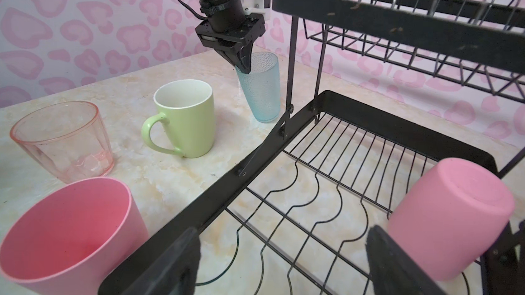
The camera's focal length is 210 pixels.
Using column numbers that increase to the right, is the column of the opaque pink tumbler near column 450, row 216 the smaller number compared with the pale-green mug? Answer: no
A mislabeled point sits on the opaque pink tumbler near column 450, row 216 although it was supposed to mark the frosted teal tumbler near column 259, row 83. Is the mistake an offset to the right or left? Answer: right
